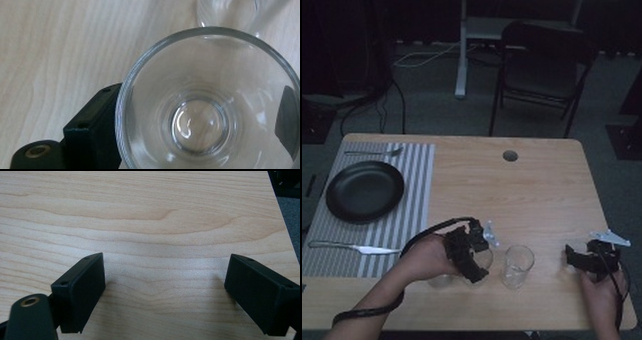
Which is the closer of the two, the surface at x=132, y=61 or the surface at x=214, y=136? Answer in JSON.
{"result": "surface at x=214, y=136"}
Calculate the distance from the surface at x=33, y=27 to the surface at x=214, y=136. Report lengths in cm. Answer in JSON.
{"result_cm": 17.4}
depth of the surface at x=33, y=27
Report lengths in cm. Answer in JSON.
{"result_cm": 22.1}
